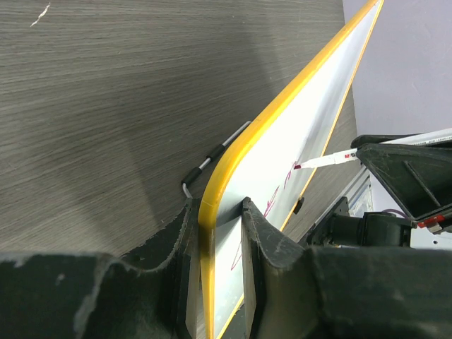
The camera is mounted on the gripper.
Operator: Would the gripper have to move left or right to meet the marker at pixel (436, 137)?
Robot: right
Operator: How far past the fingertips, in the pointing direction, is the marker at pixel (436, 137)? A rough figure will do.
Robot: 8 centimeters
